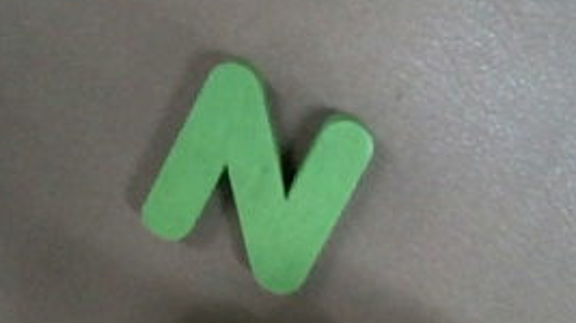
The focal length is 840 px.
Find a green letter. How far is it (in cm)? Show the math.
Pixel: (225, 134)
Edges: (177, 138), (337, 217)
Size in pixels = sqrt((337 - 177)^2 + (217 - 138)^2) = 178 px
Actual size: about 2.9 cm
Distance = focal length * actual size / size in pixels = 840 * 2.9 / 178 = 13.7 cm
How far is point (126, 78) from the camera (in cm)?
14.2
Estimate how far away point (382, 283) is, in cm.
14.8
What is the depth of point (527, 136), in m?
0.143
